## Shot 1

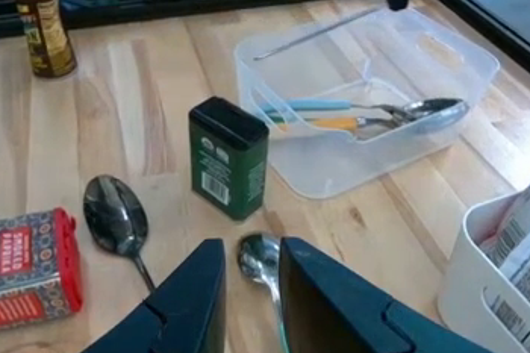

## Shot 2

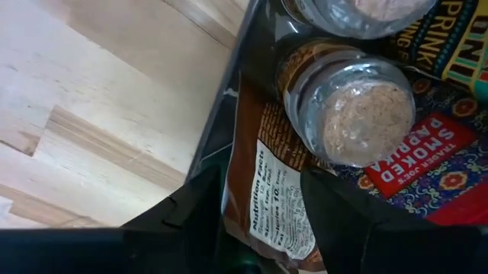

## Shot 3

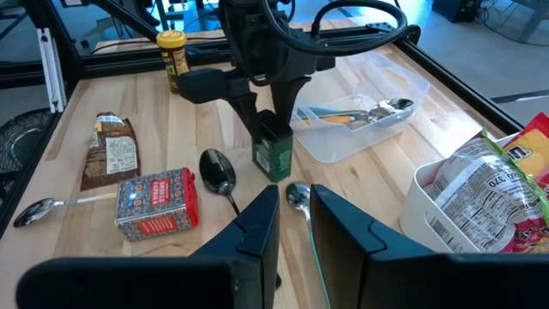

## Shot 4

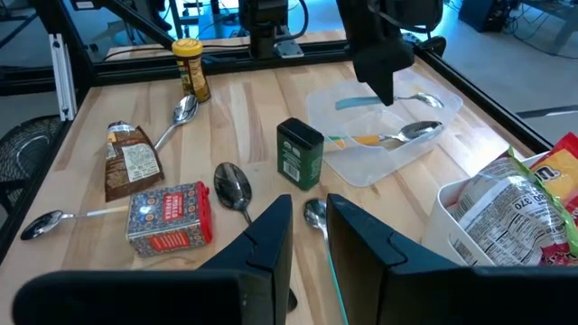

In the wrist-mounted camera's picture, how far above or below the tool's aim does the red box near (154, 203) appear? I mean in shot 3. Down by 0.105 m.
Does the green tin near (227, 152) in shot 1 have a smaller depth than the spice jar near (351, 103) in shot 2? No.
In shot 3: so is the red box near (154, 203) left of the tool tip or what Yes.
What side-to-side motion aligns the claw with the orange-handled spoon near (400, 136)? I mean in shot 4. Right by 0.164 m.
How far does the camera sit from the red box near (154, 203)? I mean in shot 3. 0.306 m.
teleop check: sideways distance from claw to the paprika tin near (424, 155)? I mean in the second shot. Right by 0.054 m.
